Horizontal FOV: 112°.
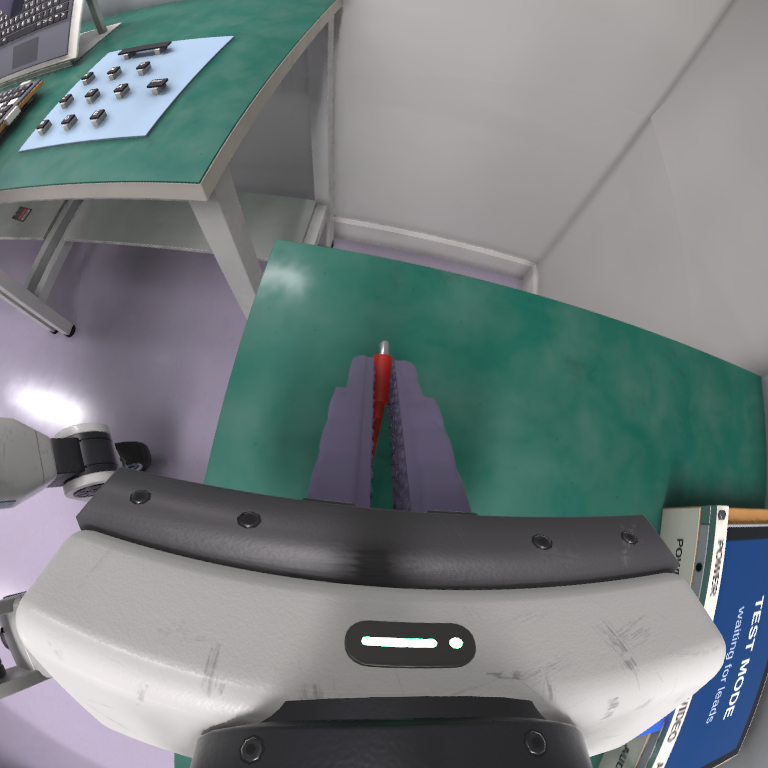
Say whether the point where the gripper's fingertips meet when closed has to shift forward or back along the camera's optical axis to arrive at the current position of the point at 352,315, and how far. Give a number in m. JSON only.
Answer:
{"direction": "forward", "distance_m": 0.064}

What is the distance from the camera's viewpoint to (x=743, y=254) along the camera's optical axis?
353 millimetres

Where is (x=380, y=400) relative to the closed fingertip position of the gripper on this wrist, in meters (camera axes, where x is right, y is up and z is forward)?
(0.000, -0.011, -0.005)

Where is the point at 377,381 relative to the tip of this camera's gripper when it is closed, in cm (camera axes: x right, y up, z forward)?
(-0.2, -0.1, -0.3)

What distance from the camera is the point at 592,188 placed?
800 millimetres

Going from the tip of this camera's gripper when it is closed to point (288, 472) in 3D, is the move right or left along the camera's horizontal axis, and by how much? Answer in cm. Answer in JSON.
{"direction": "left", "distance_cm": 5.9}

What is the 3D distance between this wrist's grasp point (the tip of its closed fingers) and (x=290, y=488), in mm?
93

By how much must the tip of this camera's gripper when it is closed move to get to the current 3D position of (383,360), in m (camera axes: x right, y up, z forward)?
(0.001, 0.010, 0.000)

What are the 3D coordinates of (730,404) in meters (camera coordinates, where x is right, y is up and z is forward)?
(0.351, -0.021, 0.291)

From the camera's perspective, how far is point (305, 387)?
0.255 meters

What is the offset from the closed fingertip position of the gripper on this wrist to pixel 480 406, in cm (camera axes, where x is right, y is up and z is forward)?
(6.7, -1.8, 5.5)

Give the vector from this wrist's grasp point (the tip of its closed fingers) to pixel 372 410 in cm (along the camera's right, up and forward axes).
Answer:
(-0.3, -1.2, -6.2)

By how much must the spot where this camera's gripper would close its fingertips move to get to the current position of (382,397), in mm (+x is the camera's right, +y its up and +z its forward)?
(1, -9, -5)

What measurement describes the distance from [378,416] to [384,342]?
0.135 feet

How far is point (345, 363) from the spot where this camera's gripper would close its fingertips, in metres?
0.061

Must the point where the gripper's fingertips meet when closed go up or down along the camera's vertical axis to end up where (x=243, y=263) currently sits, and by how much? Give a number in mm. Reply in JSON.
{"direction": "up", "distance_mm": 159}

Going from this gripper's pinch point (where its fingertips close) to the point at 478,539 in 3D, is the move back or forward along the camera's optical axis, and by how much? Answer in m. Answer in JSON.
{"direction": "back", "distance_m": 0.136}

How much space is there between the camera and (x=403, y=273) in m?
0.286
